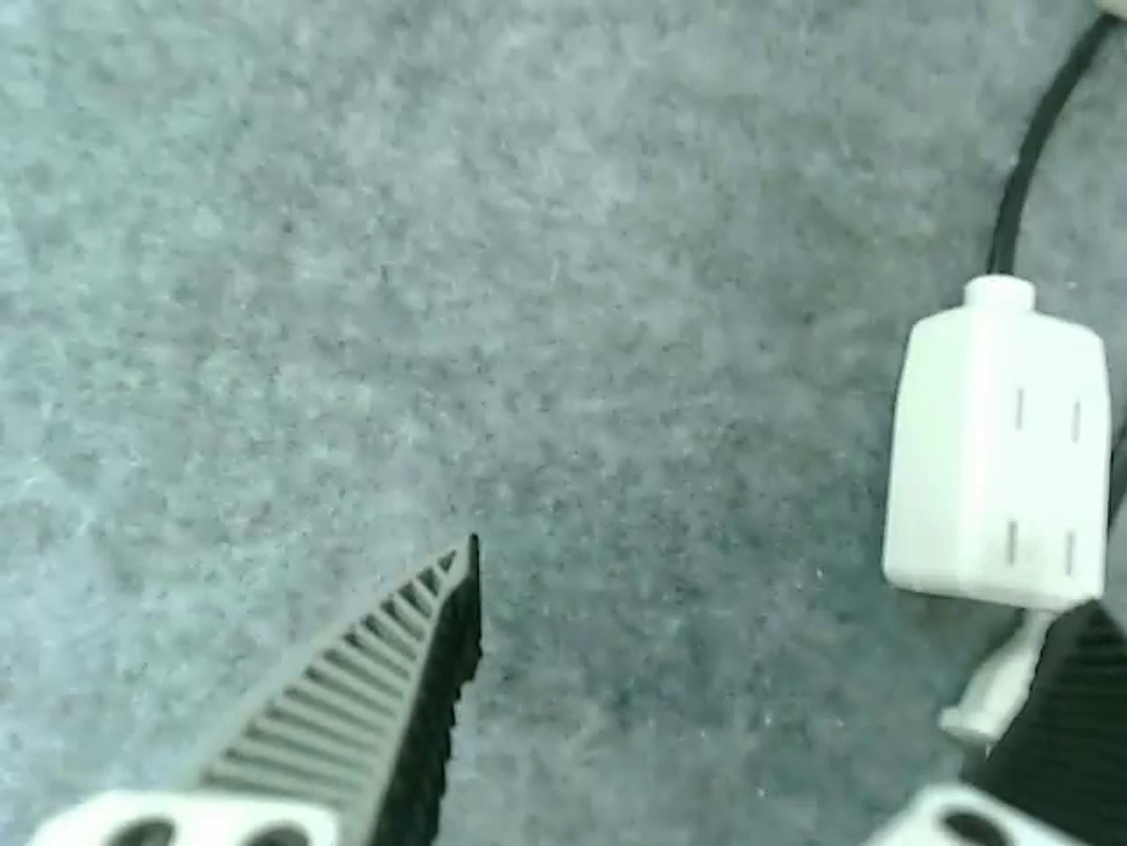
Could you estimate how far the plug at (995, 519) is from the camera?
13.0 cm
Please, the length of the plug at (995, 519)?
5.5 cm
